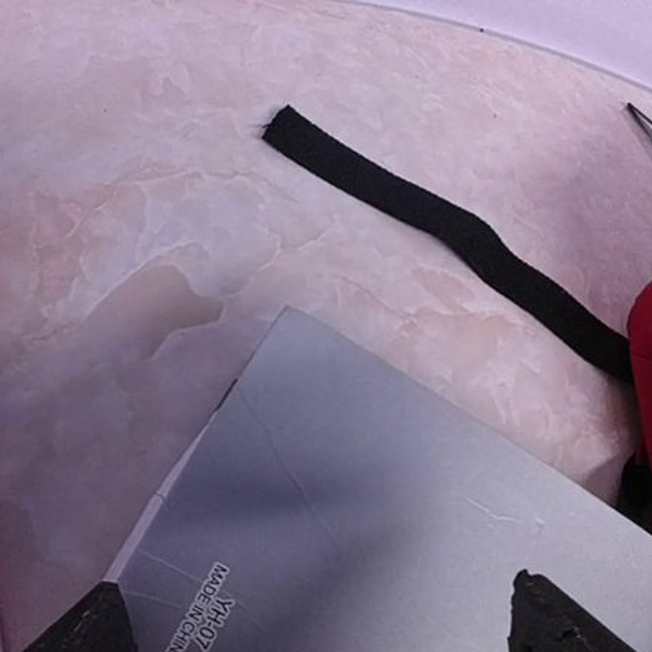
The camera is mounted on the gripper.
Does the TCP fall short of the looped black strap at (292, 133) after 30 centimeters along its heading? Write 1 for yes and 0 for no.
0
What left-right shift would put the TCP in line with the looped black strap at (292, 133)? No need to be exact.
Left by 1 centimeter
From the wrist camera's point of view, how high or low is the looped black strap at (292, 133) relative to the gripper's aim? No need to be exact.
Up by 8 centimeters
